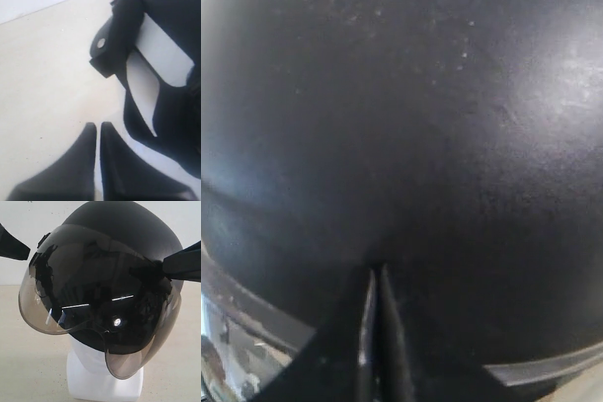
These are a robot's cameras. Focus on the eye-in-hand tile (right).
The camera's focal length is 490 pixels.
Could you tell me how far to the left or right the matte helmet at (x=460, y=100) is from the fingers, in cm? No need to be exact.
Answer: Right by 2 centimetres
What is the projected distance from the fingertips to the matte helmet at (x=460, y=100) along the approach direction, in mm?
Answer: 6 millimetres
